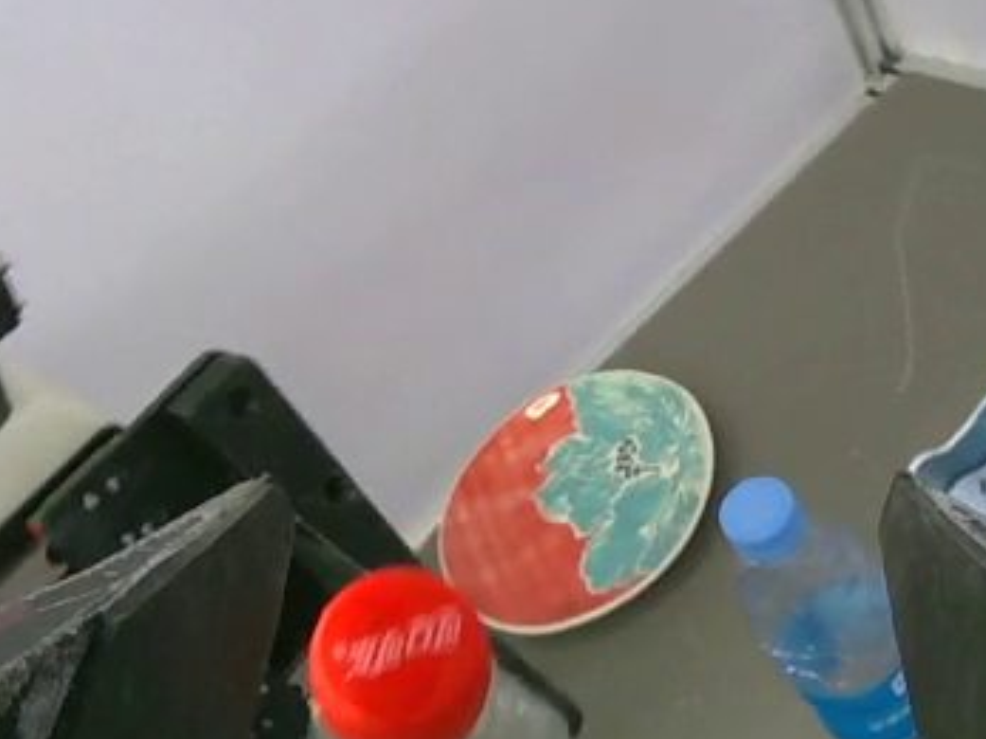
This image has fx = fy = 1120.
Relative position in the image: is the patterned plate at x=578, y=498 right or left of the blue-capped bottle at x=814, y=584?

Left

Which way must the red cap at x=402, y=655 move to reach the blue cap at x=762, y=513, left or right?

Right

Does moving the patterned plate at x=578, y=498 to where the blue-capped bottle at x=814, y=584 is mean moving it farther from the camera or closer to the camera?

Closer

